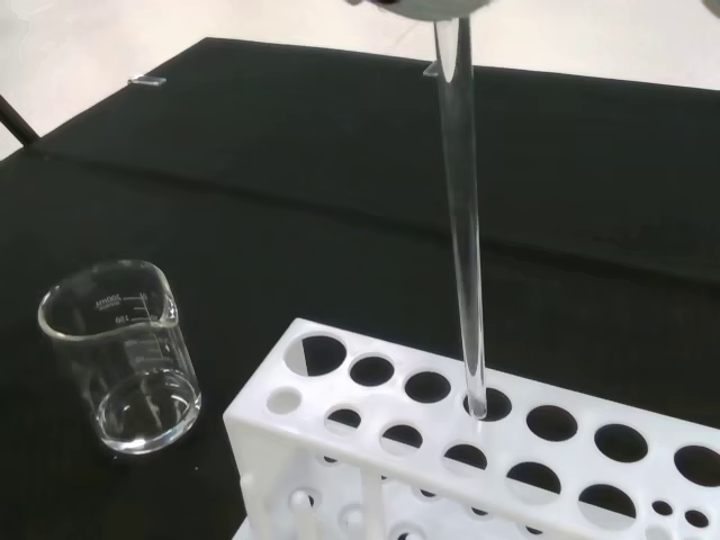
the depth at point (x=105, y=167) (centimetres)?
71.1
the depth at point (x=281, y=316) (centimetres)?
50.7
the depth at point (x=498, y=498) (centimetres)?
27.6
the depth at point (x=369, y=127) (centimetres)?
73.9
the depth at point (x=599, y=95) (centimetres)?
75.5
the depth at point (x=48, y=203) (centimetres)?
66.2
